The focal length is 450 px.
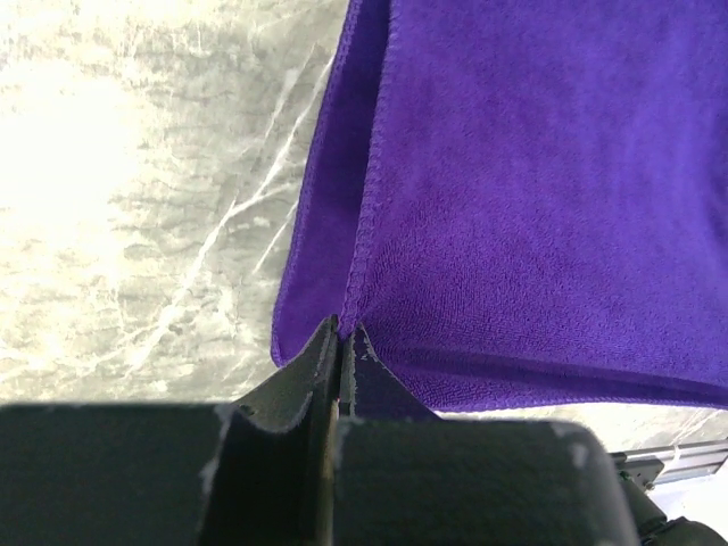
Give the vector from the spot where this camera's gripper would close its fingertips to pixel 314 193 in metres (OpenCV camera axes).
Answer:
(-0.019, -0.061, 0.086)

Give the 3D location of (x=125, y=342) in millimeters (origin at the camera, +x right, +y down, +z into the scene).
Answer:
(-130, 37, 244)

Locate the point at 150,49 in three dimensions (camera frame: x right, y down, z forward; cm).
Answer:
(-8.9, -9.5, 18.5)

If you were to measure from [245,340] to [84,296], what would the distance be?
3.49 inches

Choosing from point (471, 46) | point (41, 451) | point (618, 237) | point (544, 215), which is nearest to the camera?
point (41, 451)

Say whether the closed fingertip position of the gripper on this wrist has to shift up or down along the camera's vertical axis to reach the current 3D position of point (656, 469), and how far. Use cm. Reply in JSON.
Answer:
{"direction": "down", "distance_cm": 24.3}

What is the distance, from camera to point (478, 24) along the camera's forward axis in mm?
218

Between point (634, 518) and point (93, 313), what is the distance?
57.9 centimetres

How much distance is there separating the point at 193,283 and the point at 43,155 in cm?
8.9

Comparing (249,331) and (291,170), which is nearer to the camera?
(291,170)

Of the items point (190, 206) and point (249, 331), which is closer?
point (190, 206)

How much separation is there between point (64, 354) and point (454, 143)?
0.233 meters

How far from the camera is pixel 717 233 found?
30.3 cm

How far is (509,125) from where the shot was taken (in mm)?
239

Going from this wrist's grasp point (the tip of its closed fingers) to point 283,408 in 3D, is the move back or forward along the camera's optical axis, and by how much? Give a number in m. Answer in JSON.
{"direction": "back", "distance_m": 0.073}

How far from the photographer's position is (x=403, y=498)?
3.0 cm

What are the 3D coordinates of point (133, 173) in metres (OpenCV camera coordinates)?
(-0.106, -0.047, 0.205)

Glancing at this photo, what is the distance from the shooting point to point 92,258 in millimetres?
216

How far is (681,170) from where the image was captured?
0.951 ft

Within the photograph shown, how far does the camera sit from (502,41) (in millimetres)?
225

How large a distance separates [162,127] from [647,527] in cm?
60.9

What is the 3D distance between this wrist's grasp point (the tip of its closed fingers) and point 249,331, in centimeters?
13.5

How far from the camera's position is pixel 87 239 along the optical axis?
211 millimetres

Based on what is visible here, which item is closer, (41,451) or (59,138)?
(41,451)

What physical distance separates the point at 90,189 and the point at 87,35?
6.4 cm

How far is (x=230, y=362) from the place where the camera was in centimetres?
27.4

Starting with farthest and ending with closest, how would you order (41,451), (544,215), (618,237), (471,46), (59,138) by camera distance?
(618,237) → (544,215) → (471,46) → (59,138) → (41,451)
